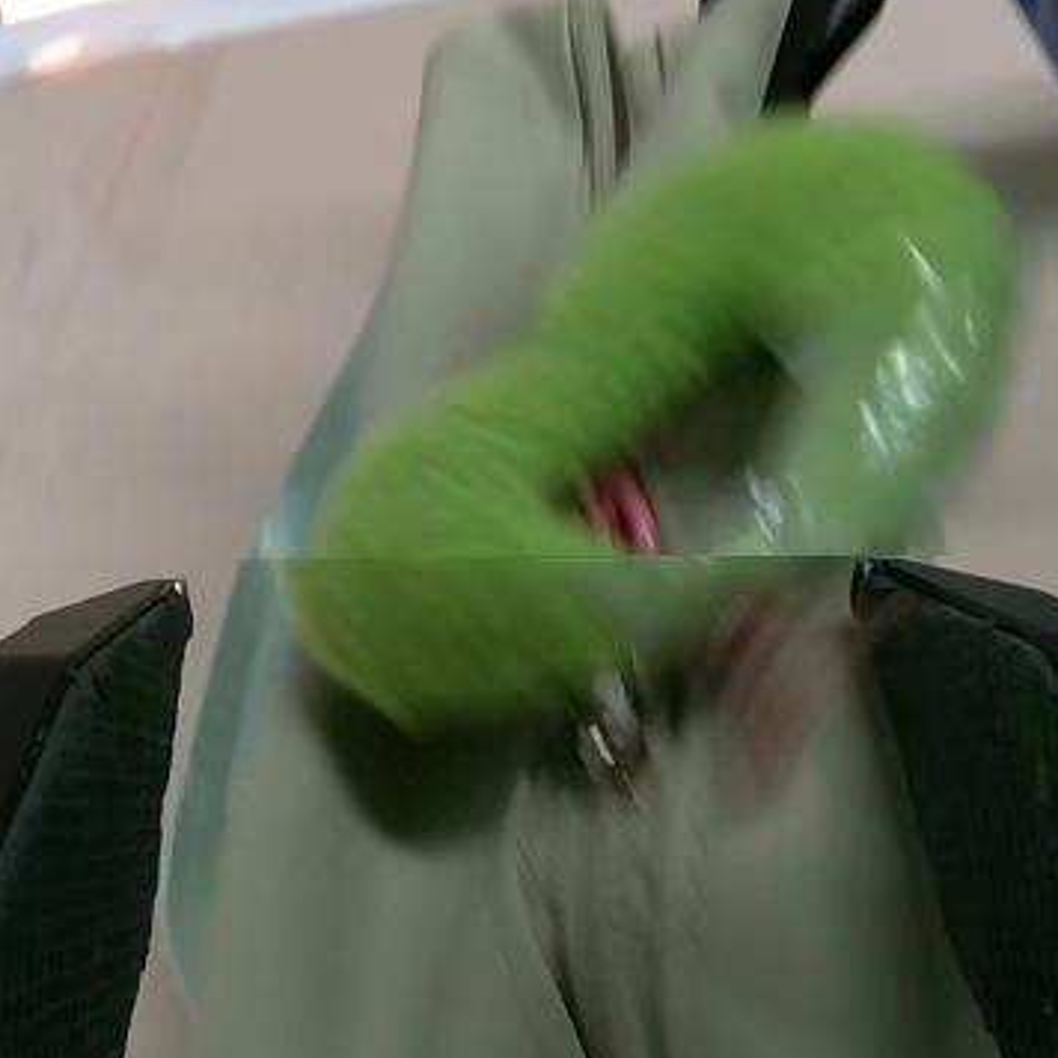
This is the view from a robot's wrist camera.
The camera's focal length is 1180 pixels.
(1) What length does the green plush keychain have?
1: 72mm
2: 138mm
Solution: 1: 72mm
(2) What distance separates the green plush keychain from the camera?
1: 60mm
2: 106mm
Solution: 2: 106mm
